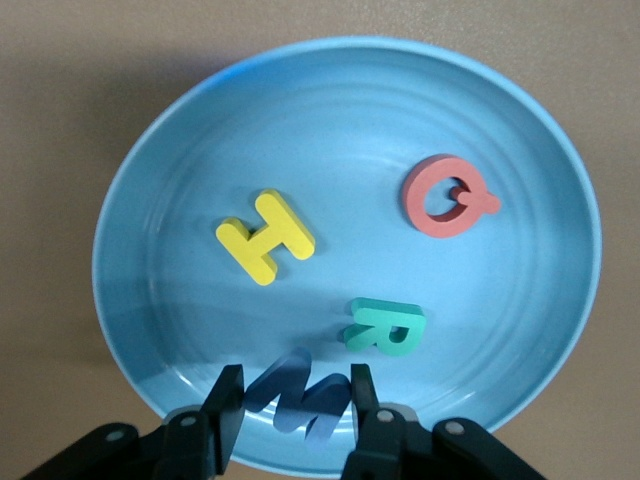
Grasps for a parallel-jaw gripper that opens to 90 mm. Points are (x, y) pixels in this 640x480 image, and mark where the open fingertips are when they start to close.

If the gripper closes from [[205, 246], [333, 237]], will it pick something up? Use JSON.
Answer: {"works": true}

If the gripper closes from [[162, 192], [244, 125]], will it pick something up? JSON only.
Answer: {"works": false, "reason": "misses"}

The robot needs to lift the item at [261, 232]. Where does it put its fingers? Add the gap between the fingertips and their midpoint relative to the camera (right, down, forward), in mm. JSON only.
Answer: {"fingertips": [[220, 269], [317, 198]], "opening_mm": 52, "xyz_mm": [-23, -3, 160]}

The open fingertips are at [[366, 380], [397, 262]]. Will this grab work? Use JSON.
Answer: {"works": true}

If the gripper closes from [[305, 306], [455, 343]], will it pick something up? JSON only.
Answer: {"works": true}

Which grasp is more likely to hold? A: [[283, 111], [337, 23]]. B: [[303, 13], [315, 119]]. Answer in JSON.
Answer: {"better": "B", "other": "slips"}

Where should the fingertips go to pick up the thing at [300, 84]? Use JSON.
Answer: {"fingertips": [[511, 229], [603, 210]]}

